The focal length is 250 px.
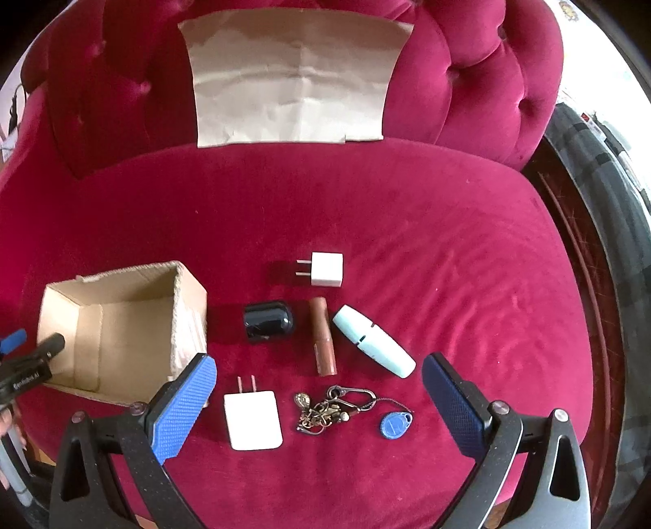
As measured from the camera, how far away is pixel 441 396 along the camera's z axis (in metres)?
0.088

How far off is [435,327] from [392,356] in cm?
6.8

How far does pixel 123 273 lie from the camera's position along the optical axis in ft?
0.559

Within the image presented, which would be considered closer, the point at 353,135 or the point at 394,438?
the point at 394,438

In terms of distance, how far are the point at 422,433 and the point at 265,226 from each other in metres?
0.277

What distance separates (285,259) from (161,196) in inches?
8.55

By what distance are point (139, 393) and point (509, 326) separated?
0.430m

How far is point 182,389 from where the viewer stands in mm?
79

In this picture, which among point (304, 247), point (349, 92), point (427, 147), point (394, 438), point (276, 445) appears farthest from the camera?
point (427, 147)

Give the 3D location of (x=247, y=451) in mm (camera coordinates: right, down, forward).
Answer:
(-68, 154, 184)

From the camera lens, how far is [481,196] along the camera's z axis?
324 millimetres

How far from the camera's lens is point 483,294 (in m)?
0.260

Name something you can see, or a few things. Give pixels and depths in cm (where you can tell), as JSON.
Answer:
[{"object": "larger white charger", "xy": [254, 419], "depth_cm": 17.9}, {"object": "brown tube", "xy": [323, 336], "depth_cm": 22.0}, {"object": "cardboard box", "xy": [191, 309], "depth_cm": 18.8}, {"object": "small white plug", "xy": [326, 270], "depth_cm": 23.3}, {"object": "black case", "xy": [267, 322], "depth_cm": 20.7}, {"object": "keyring", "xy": [337, 408]}]

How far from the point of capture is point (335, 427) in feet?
0.657

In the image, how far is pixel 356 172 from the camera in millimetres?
318

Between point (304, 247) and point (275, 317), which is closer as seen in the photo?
point (275, 317)

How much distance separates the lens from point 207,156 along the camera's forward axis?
12.83 inches

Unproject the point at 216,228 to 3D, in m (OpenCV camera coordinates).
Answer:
(-0.125, -0.063, 0.272)
